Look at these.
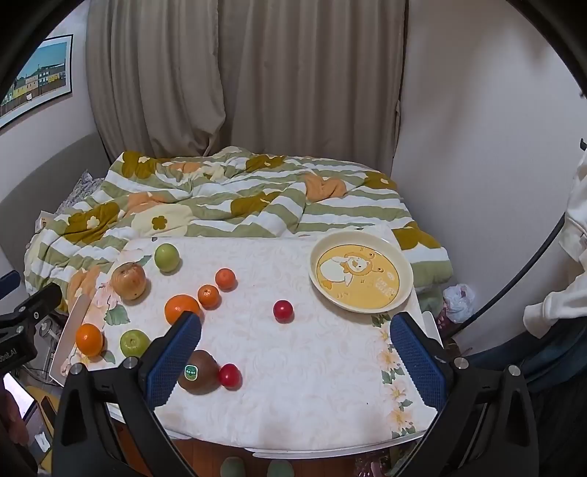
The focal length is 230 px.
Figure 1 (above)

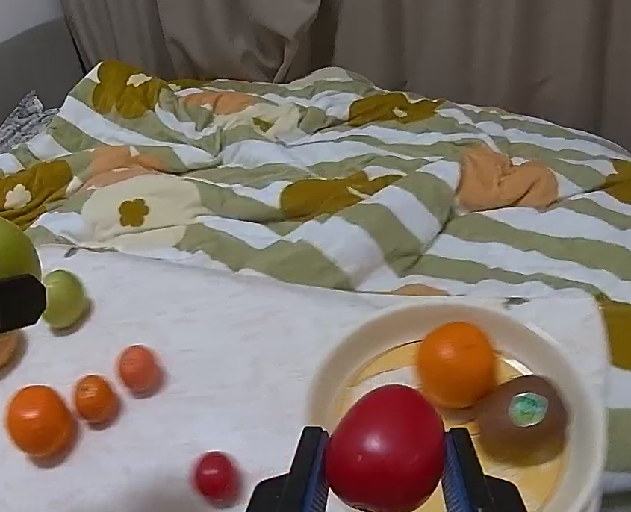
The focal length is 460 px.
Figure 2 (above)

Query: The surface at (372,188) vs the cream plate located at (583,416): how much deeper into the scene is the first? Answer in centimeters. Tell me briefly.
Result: Something like 58.5cm.
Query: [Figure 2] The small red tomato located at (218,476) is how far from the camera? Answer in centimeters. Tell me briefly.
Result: Somewhere near 25.7cm.
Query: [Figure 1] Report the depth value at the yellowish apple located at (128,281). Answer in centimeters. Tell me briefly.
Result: 31.3cm from the camera.
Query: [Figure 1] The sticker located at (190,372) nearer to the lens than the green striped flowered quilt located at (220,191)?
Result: Yep.
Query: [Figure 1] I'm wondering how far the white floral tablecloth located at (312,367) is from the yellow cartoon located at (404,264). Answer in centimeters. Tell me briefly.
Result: About 26.0cm apart.
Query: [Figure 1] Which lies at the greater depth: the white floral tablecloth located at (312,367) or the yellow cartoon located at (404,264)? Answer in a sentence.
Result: My answer is the yellow cartoon.
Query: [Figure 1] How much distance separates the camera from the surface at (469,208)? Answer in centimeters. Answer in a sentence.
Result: That's 67.6cm.
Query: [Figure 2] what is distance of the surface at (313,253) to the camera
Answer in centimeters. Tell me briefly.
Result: Maybe 63.9cm.
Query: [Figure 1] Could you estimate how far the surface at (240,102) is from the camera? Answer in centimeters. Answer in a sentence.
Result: The surface at (240,102) sits about 115.5cm away.
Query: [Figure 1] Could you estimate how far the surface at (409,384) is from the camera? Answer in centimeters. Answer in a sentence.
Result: The surface at (409,384) sits about 25.9cm away.
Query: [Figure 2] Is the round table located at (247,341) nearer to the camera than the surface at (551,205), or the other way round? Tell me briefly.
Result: the round table located at (247,341)
